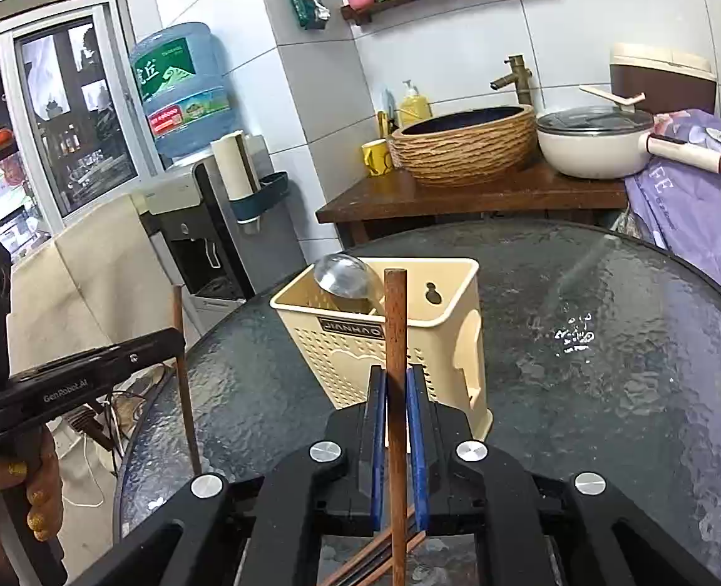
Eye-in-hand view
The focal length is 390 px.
Which is further into the scene, the spot at pixel column 439, row 203 or the spot at pixel column 328, row 217?

spot at pixel column 328, row 217

How far is the spot at pixel column 703, row 420 from where the picture was taken? (Unit: mm)

214

Tell me the distance from the camera to the spot at pixel column 422, row 290. (Unit: mm)

287

What distance separates the spot at pixel column 607, row 370 from the camera? (Unit: mm)

309

how far away is the spot at pixel column 701, row 129 from the camera in this shot
(Unit: mm)

472

Say the depth of the spot at pixel column 124, row 481. (Unit: mm)

369

